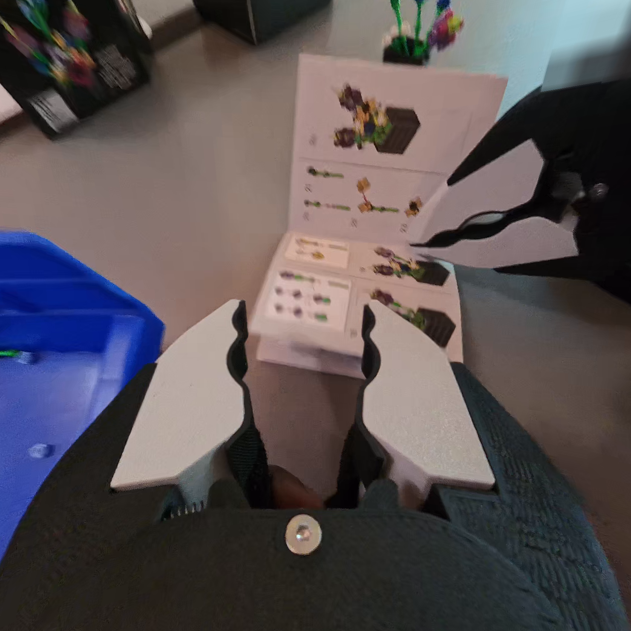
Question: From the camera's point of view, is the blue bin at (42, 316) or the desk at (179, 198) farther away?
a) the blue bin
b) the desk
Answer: b

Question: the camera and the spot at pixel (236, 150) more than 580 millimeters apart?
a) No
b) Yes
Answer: a

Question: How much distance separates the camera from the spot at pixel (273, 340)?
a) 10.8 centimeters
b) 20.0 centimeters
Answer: b

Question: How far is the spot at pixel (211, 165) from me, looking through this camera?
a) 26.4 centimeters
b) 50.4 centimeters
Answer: a

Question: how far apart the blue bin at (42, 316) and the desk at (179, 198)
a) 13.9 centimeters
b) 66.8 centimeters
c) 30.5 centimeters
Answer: a

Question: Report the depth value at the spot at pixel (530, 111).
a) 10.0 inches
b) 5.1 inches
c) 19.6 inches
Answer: b

